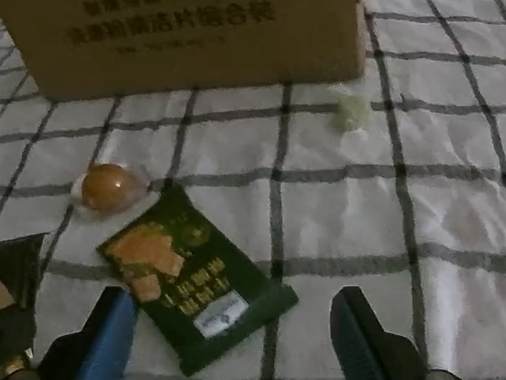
<question>Suppose someone mistakenly exchanged the positions of the green packet near x=199, y=289 and the brown egg near x=108, y=189. Would the brown egg near x=108, y=189 end up on the left or right of the green packet near x=199, y=289 from this camera's view? Answer in JSON.</question>
<answer>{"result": "right"}</answer>
<question>Is pulling the brown egg near x=108, y=189 to the left in the photo a way to move it away from the green packet near x=199, y=289? Answer in JSON.</question>
<answer>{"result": "yes"}</answer>
